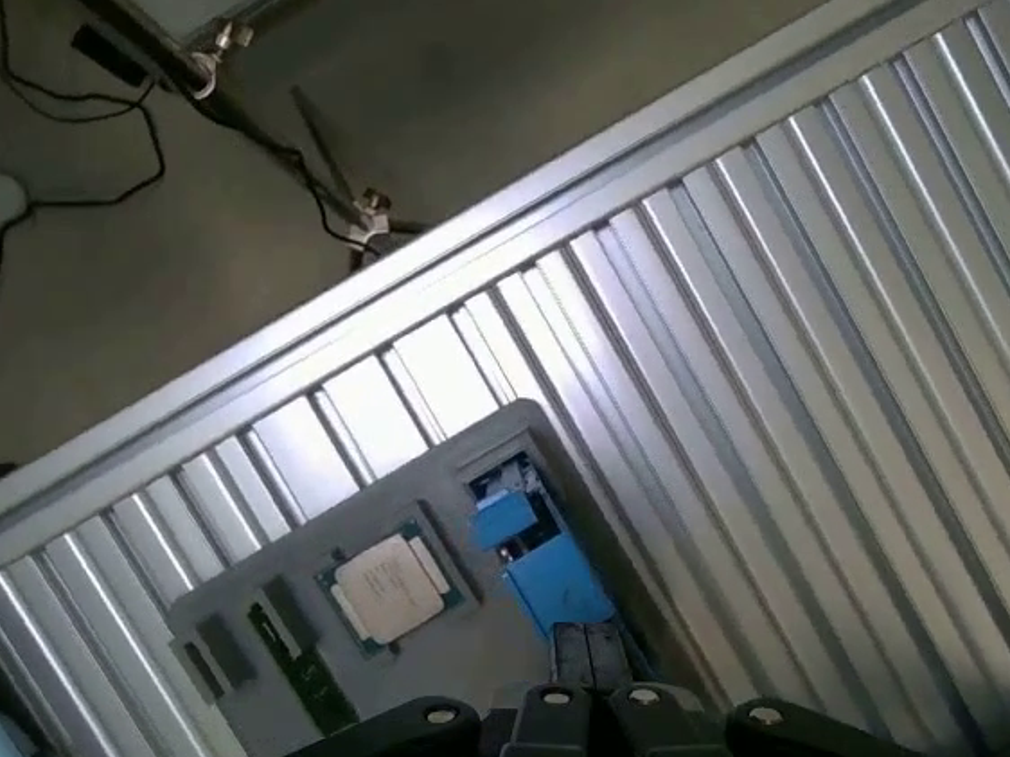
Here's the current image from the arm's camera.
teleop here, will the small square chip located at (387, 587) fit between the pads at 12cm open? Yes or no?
Yes
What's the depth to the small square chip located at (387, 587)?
325mm
